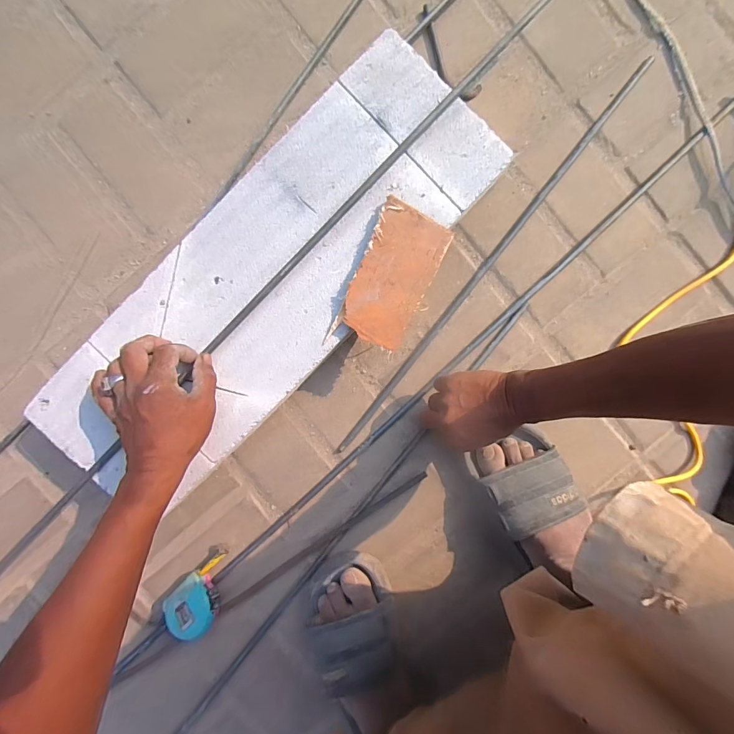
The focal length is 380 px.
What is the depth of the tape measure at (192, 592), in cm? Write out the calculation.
Edges: (162, 617), (226, 553)
Physical span ≈ 11.8 cm
Span in pixels = √((226 − 162)² + (617 − 553)²) = 91 px
Distance = focal length × physical span ÷ span in pixels = 380 × 11.8 ÷ 91 = 49.3 cm
